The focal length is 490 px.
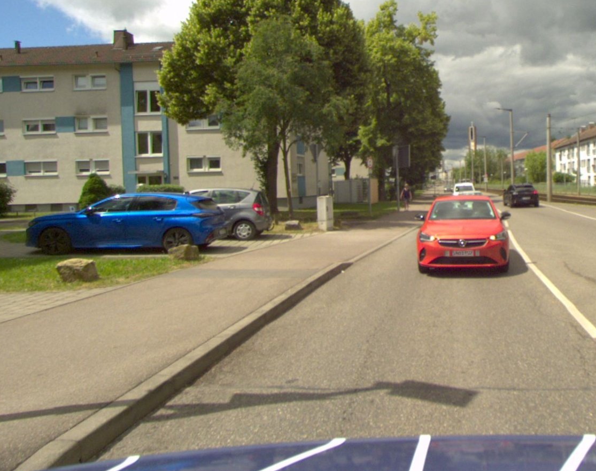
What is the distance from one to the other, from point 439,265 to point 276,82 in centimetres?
1191

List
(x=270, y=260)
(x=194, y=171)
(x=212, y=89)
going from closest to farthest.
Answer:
1. (x=270, y=260)
2. (x=212, y=89)
3. (x=194, y=171)

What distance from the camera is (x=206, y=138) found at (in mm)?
31913

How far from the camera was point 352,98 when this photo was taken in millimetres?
23634

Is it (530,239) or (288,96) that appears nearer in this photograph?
(530,239)

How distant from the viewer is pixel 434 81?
127 ft

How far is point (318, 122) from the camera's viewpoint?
19753 millimetres

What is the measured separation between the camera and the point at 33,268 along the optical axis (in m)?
11.5

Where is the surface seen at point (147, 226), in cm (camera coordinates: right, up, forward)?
(-321, 27, 1249)

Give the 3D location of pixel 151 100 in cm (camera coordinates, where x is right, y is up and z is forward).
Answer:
(-843, 841, 3269)

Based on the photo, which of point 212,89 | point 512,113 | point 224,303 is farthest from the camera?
point 512,113

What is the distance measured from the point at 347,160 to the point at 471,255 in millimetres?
45171

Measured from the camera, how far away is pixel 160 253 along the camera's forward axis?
1364 cm

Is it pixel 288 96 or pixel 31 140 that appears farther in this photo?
pixel 31 140

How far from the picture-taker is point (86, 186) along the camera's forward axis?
31.1m

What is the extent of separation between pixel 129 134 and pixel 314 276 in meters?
26.8

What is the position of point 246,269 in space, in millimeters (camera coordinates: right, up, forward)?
(-916, -670, 10787)

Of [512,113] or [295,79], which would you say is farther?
[512,113]

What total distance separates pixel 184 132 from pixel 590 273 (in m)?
28.0

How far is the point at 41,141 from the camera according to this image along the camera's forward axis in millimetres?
35221

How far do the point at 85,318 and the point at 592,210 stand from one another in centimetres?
2305

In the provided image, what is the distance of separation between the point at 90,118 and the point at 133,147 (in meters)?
3.47

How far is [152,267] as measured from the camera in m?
11.1
